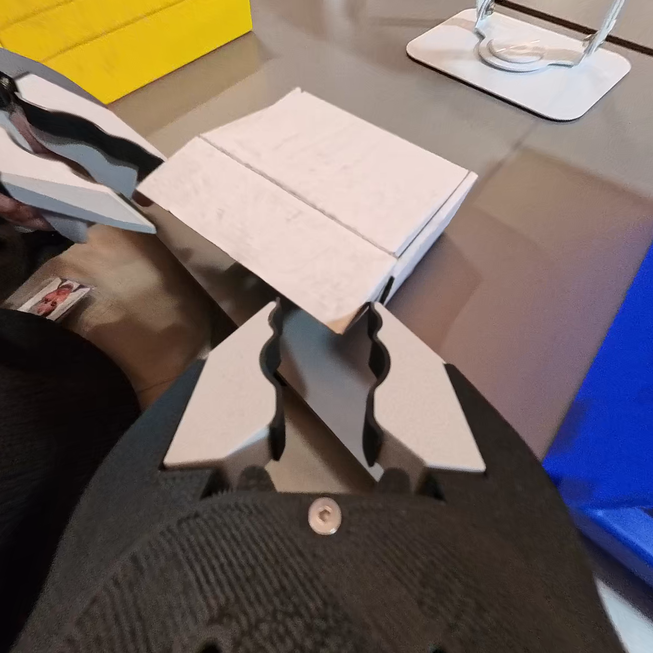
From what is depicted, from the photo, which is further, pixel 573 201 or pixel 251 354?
pixel 573 201

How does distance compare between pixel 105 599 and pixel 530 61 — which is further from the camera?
pixel 530 61

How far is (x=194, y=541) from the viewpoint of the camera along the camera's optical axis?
0.046 m

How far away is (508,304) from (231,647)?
0.232m

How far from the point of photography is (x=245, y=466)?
0.217ft

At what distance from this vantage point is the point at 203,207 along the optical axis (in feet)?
0.523

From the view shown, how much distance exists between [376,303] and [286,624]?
4.25 inches

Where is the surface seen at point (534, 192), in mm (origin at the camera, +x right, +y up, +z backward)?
(189, 121, -249)

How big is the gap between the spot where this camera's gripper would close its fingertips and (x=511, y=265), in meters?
0.164

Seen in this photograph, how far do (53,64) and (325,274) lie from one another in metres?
0.370

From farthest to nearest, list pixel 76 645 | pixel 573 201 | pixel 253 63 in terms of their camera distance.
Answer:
pixel 253 63 → pixel 573 201 → pixel 76 645

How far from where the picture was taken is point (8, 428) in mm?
162

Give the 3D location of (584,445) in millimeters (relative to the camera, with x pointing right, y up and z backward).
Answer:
(129, -60, -137)

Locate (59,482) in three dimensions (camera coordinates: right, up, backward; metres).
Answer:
(-0.166, -0.097, -0.170)

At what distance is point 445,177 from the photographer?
0.584 ft

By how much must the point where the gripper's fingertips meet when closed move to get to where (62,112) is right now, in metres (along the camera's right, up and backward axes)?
(-0.155, 0.111, -0.008)

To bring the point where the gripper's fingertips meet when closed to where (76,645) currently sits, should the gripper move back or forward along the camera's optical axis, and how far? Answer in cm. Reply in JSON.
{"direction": "back", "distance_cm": 11.6}

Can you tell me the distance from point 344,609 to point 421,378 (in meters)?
0.059

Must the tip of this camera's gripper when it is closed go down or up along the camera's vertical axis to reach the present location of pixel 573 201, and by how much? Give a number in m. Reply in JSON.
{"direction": "up", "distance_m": 0.096}

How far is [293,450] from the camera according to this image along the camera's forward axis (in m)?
0.225

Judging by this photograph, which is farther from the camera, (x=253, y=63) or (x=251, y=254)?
(x=253, y=63)

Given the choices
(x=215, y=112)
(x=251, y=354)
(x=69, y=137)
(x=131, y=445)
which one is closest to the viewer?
(x=131, y=445)

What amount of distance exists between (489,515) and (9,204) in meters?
0.289

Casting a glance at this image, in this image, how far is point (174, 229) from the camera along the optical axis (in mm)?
240

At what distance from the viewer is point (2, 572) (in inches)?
5.48

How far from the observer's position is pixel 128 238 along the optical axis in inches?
12.70

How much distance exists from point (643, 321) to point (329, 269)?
7.33 inches
